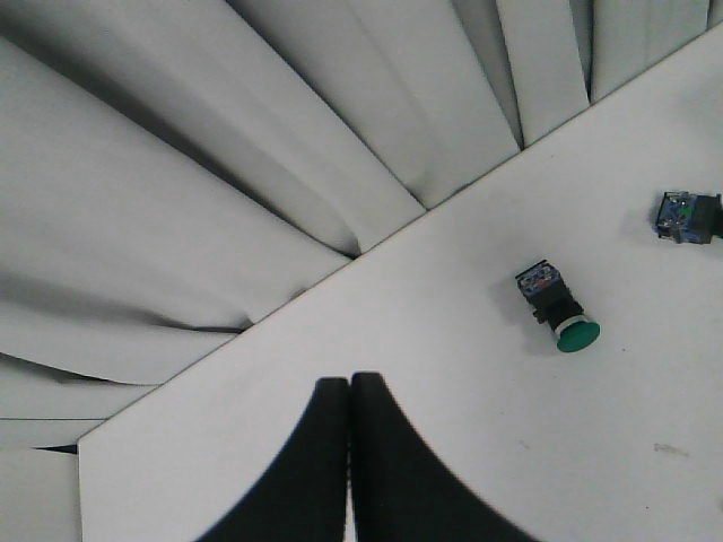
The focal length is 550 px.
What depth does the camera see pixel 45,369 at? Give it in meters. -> 0.554 m
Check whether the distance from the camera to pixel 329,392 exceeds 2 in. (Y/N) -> Y
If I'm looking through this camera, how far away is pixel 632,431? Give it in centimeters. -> 44.1 cm
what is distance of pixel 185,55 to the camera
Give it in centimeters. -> 32.7 cm
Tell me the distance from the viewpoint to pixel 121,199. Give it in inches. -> 15.9 in
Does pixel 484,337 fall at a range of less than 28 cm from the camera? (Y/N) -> N
